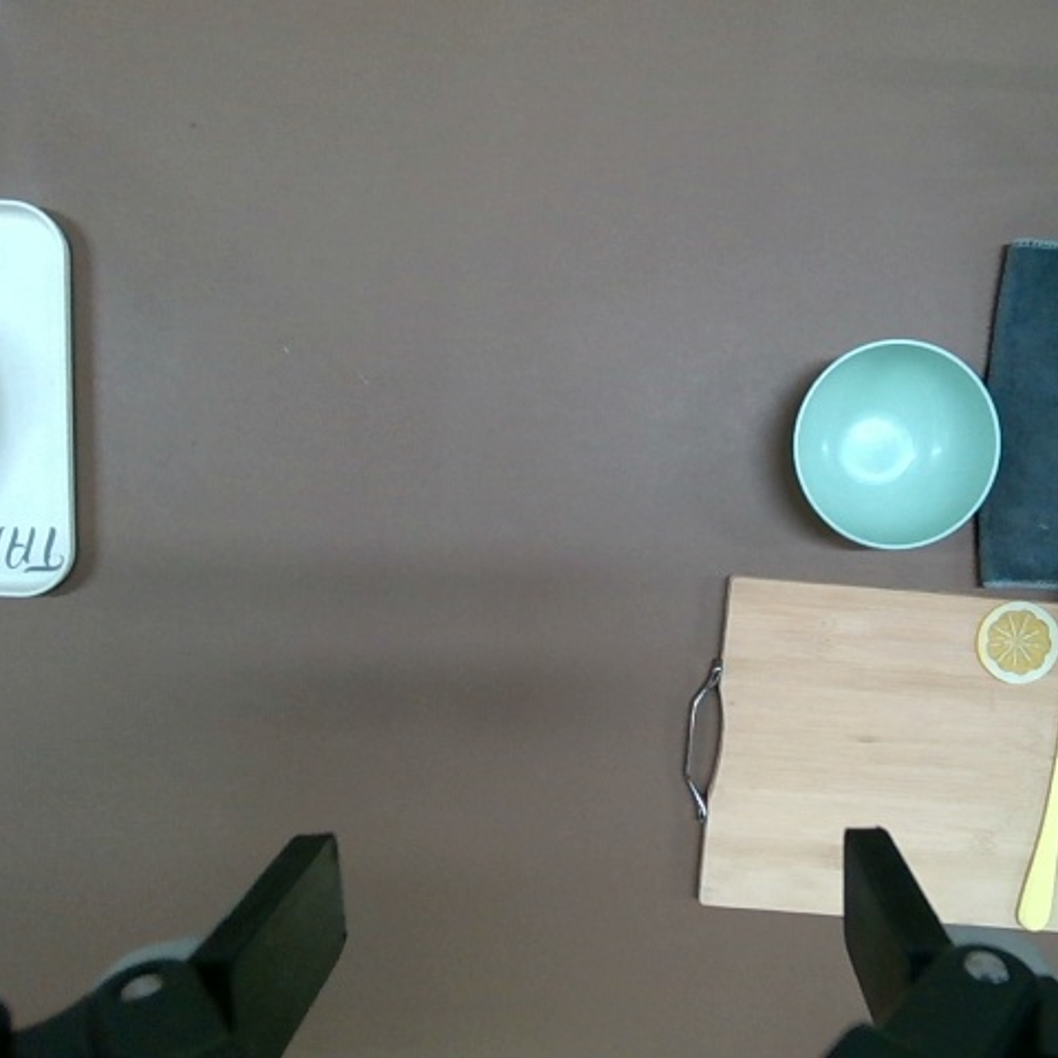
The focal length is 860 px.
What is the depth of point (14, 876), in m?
0.603
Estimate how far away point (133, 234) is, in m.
0.570
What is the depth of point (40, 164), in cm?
56.5
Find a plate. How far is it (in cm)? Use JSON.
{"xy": [7, 298], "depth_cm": 56.9}
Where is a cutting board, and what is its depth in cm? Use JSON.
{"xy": [869, 717], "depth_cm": 59.2}
